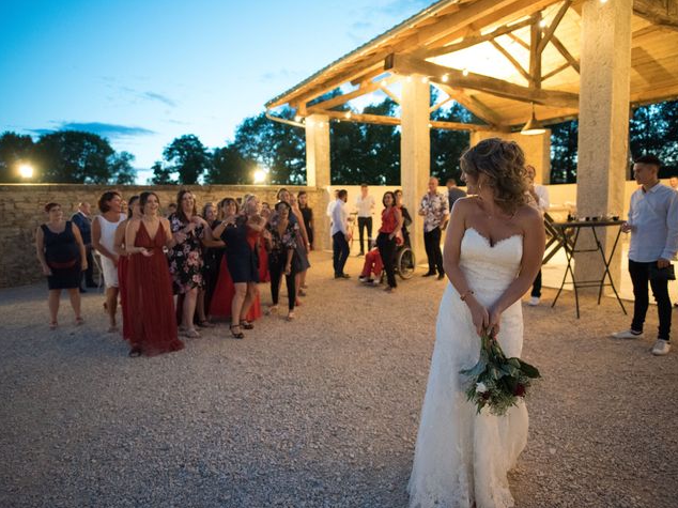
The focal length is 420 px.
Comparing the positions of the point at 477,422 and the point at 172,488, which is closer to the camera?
the point at 477,422

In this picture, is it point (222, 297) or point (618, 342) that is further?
point (222, 297)

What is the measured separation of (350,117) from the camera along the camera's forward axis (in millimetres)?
13715

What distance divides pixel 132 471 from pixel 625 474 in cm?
275

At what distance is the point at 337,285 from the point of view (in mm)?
8031

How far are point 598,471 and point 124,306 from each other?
4487 mm

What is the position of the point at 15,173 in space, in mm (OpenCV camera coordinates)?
(-24510, -6081, 31993)

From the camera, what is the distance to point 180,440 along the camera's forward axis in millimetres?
2767

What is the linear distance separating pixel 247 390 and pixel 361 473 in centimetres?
147

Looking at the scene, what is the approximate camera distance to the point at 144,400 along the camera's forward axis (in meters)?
3.40

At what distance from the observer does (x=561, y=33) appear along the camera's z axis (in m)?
9.97

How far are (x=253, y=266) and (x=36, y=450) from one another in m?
2.80

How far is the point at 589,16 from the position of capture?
237 inches

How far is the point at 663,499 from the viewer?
2.06m

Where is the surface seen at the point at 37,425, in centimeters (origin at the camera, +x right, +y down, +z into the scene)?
(-219, 125, 307)

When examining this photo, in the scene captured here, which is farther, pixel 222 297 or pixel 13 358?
pixel 222 297

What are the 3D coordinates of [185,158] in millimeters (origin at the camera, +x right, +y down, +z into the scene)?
(-14011, -8695, 38515)

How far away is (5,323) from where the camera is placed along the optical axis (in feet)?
19.9

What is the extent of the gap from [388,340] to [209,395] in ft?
6.70

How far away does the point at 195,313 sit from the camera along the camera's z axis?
18.4 feet

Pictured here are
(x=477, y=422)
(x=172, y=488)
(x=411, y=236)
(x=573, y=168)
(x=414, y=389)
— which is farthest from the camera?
(x=573, y=168)

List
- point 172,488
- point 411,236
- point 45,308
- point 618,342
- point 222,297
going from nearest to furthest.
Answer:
point 172,488 < point 618,342 < point 222,297 < point 45,308 < point 411,236

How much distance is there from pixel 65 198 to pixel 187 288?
21.4 feet
